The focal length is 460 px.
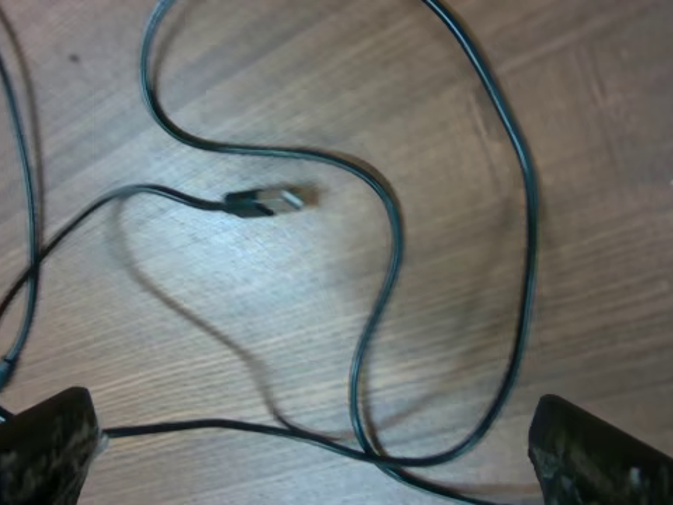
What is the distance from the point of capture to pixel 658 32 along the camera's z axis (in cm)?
14.4

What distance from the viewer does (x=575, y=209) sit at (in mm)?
157

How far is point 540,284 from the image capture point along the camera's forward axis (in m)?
0.163

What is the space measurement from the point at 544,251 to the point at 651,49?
7.0 cm

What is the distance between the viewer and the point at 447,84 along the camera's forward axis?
6.33 inches

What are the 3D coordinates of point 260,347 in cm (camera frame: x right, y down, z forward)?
(-3.3, 4.1, 19.4)

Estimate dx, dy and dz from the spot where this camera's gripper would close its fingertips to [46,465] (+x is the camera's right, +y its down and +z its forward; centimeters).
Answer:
(-4.6, 0.3, -1.8)

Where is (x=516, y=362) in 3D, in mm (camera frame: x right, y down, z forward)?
(66, 40, 168)

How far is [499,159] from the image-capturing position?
16.0 centimetres

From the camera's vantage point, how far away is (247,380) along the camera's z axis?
0.648ft

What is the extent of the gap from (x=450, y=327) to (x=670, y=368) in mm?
73

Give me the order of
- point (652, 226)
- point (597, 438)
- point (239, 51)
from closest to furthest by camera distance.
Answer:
point (597, 438), point (652, 226), point (239, 51)

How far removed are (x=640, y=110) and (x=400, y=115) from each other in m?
0.076

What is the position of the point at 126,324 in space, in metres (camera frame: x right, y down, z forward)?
(-0.098, 0.034, 0.209)

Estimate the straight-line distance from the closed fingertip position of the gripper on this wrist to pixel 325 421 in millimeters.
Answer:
103

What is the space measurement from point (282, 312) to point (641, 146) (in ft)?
0.460

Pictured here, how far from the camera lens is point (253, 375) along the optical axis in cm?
19.6

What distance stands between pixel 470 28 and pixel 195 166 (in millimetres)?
117

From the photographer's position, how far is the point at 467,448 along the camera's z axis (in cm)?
17.7

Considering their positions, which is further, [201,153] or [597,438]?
[201,153]

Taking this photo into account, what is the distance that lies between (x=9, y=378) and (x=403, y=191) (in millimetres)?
227

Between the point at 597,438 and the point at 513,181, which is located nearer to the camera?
the point at 597,438

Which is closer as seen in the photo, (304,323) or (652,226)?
(652,226)

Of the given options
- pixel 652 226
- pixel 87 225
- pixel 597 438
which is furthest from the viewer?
pixel 87 225

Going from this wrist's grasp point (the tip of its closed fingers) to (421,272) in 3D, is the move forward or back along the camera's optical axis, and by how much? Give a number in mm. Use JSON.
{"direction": "forward", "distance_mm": 77}

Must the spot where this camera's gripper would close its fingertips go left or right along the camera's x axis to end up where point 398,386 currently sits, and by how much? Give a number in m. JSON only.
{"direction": "right", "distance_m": 0.029}

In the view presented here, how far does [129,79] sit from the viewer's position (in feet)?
0.625
